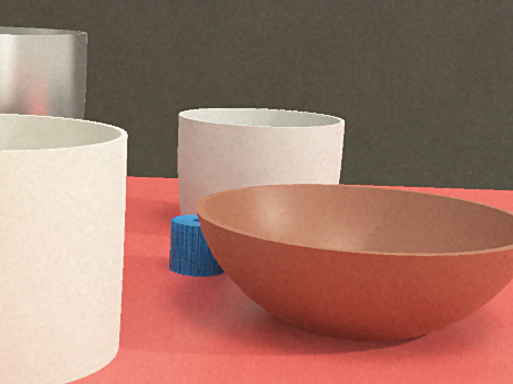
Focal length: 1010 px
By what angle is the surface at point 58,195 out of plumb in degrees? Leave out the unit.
0
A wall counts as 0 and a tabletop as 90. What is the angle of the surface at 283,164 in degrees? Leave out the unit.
1
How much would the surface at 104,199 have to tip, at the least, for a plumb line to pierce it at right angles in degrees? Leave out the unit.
90
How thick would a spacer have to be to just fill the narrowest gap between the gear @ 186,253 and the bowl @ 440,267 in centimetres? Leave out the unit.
1.5
